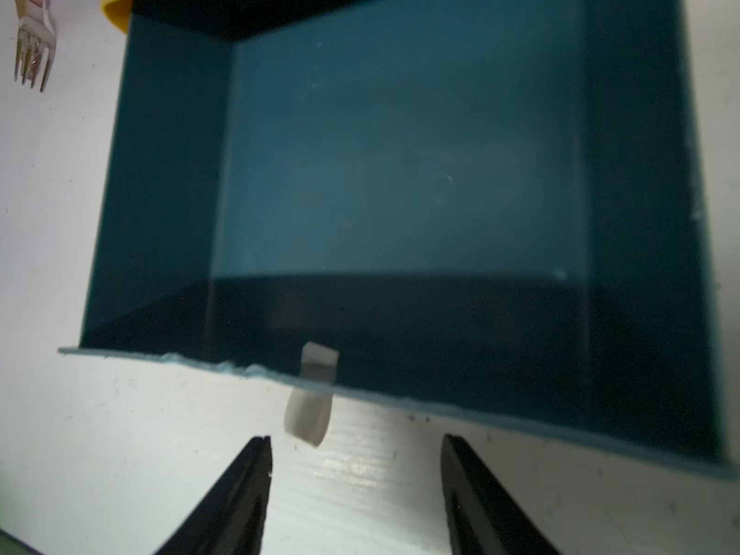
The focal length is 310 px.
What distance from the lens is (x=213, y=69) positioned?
0.17 metres

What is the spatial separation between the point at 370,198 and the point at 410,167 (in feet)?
0.07

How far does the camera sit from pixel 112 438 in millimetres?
186

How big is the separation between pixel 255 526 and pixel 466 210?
0.395 feet

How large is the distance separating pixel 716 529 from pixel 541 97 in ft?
0.47

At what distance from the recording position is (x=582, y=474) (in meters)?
0.11

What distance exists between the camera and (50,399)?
0.21 m

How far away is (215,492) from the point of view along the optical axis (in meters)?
0.07

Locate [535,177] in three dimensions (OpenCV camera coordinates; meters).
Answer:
(0.062, -0.035, 0.121)

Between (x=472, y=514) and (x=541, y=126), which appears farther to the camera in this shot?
(x=541, y=126)

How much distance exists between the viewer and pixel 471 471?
78 mm

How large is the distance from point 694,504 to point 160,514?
0.759ft

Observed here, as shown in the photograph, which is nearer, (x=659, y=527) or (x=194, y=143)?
(x=659, y=527)

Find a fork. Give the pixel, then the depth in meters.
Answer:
(33, 52), 0.297 meters

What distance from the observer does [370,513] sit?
0.430 feet

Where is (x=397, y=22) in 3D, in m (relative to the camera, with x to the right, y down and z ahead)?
(0.013, -0.113, 0.148)

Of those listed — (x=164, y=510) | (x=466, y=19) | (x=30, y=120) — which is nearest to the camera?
(x=466, y=19)

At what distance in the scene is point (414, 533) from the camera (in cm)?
12.5
